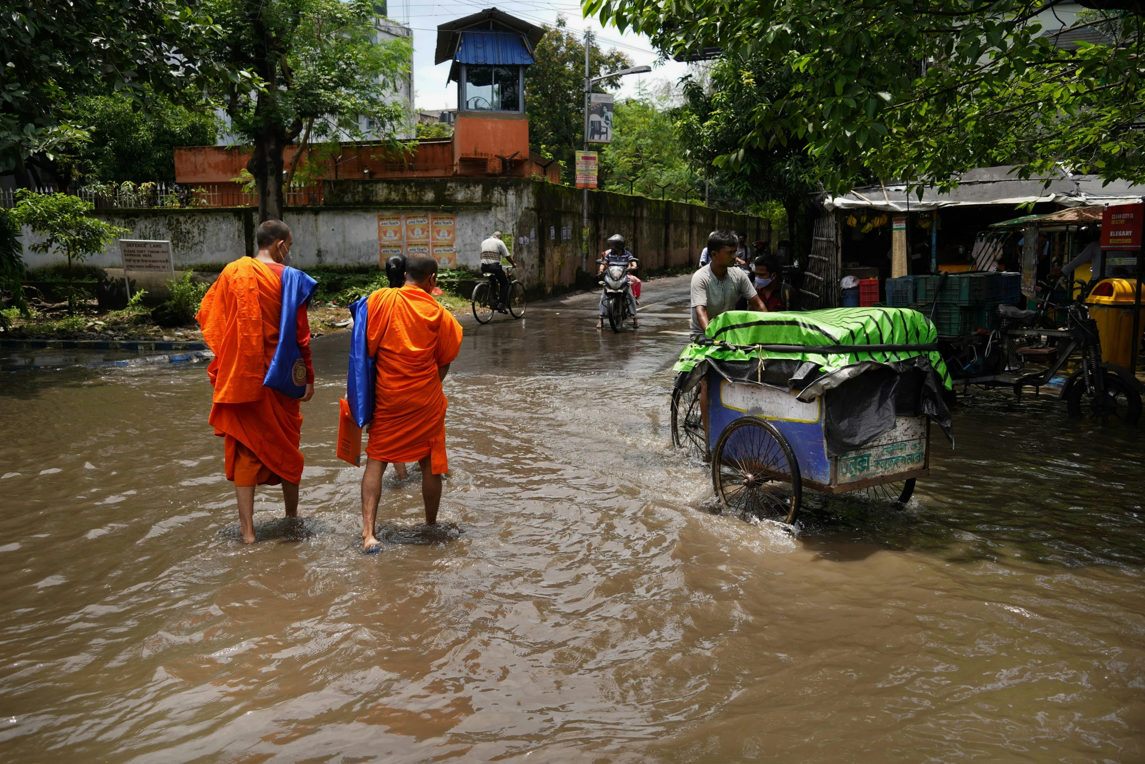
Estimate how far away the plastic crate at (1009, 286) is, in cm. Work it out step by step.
Edges: (1010, 272), (1010, 304)
True span ≈ 34.6 cm
Apparent span = 304 − 272 = 32 px
Focal length ≈ 850 px
Distance from the camera = focal length × true span / apparent span = 850 × 34.6 / 32 = 919.1 cm
